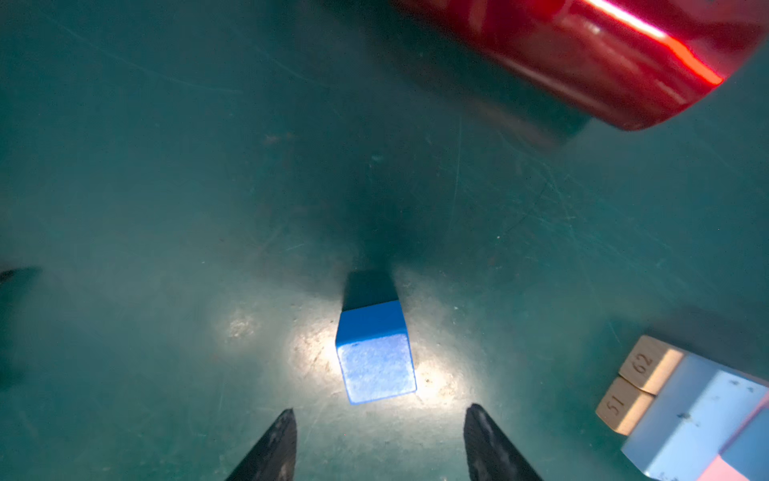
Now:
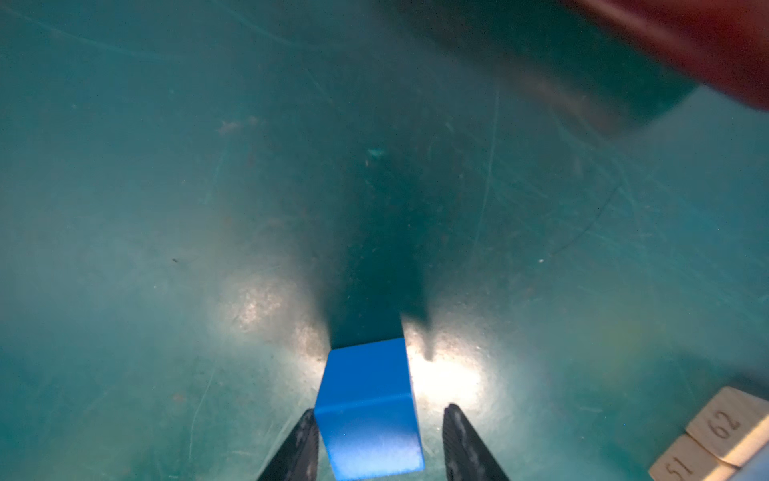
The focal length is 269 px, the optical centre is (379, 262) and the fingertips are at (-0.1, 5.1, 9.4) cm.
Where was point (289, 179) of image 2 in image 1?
[314, 178]
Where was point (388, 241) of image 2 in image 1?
[386, 223]
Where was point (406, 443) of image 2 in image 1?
[403, 369]
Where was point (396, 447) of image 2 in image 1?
[395, 373]
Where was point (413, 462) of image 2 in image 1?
[408, 384]
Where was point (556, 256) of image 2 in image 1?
[509, 233]
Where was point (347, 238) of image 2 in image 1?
[355, 222]
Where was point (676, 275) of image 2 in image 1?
[596, 248]
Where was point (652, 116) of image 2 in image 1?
[566, 134]
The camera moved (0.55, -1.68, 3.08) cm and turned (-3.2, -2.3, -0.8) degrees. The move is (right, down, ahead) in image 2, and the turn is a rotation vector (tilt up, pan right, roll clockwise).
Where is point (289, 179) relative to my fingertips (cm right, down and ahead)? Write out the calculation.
In image 1: (314, 178)
Lens distortion: small
Without the rotation = (314, 178) rotated by (3.2, 2.3, 0.8) degrees = (325, 161)
Shift in x = 325 - 289 = 36 px
Pixels from centre = 325 - 379 = -54 px
Depth = (focal length * move right - pixels from centre * move ahead) / shift = (269 * 0.55 - (-54) * 3.08) / 36 = (147.95 - (-166.32)) / 36 = 314.27 / 36 = 8.7 cm
Right of the camera: about -2.9 cm
Down from the camera: about -2.5 cm
From the fingertips = (right, down, depth) - fingertips = (-2.9, -2.5, 8.7) - (-0.1, 5.1, 9.4) = (-2.8, -7.6, -0.7) cm
Between the fingers? no
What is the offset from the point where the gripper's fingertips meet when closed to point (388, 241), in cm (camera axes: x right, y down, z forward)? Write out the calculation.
In image 1: (386, 223)
Lens distortion: small
Without the rotation = (386, 223) rotated by (3.2, 2.3, 0.8) degrees = (398, 208)
Shift in y = 208 - 241 = -33 px
Pixels from centre = 208 - 262 = -54 px
Depth = (focal length * move down - pixels from centre * move ahead) / shift = (269 * (-1.68) - (-54) * 3.08) / (-33) = (-451.92 - (-166.32)) / (-33) = -285.6 / (-33) = 8.7 cm
Right of the camera = (x - centre x) * depth / focal length = (388 - 379) * 8.7 / 269 = 0.3 cm
Down from the camera = (y - centre y) * depth / focal length = (241 - 262) * 8.7 / 269 = -0.7 cm
From the fingertips = (right, down, depth) - fingertips = (0.3, -0.7, 8.7) - (-0.1, 5.1, 9.4) = (0.4, -5.8, -0.7) cm
Between the fingers? no
